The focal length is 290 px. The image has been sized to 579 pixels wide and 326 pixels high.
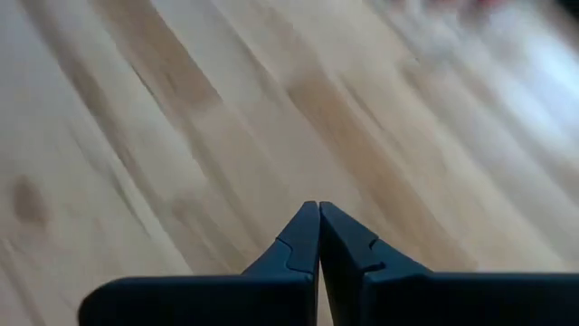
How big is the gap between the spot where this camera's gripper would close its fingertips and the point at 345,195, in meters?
0.120

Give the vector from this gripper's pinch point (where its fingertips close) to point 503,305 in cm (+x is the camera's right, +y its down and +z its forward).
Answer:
(1.5, -0.1, -7.4)

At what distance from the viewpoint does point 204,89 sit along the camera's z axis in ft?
0.778

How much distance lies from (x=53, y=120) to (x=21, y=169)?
0.134 ft

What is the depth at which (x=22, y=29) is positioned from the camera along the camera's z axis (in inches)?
9.25

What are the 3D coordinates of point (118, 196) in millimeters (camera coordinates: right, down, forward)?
(-128, 23, 210)

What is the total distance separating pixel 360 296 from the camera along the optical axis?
6.0 cm

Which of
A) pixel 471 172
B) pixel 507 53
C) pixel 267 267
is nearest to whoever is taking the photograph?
pixel 267 267

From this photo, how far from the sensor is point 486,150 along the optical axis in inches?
9.67

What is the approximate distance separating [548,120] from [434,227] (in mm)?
151

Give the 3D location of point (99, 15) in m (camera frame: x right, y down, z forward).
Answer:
(-0.165, -0.125, 0.244)

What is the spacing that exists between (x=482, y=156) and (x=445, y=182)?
4.3cm

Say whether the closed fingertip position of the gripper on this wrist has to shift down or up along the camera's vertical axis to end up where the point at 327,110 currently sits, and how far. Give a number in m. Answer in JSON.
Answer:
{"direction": "up", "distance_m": 0.063}

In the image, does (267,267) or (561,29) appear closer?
(267,267)

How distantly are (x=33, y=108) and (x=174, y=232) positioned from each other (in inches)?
5.72

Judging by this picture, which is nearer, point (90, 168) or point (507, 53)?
point (90, 168)

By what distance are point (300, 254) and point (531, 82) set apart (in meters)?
0.310

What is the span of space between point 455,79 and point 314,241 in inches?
9.95

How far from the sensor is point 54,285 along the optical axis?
19.2 centimetres

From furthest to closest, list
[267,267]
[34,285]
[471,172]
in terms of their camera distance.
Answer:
[471,172] → [34,285] → [267,267]

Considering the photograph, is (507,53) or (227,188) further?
(507,53)

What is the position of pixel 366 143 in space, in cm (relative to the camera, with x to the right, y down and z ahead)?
(5.8, -1.7, 23.8)

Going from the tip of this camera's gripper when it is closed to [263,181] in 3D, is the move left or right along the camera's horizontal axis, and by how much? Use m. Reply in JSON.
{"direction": "left", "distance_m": 0.034}

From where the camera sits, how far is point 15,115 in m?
0.218

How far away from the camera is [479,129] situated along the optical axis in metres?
0.250

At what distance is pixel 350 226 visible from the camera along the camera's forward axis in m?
0.083

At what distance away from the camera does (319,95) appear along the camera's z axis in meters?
0.245
